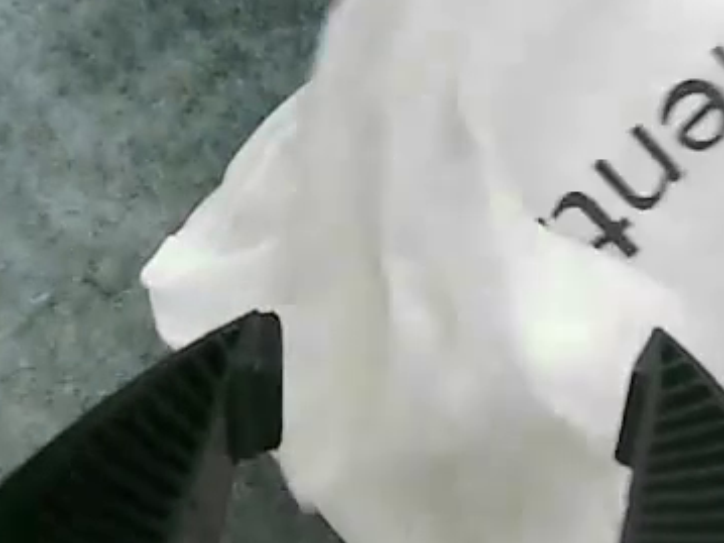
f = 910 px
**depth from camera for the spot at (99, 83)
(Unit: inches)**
6.9 in

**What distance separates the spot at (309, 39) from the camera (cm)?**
17.7 cm

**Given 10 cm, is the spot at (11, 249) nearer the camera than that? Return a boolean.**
false

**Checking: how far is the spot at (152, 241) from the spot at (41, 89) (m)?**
0.037 m

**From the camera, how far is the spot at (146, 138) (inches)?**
7.0 in

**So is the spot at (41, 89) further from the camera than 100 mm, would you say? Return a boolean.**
true

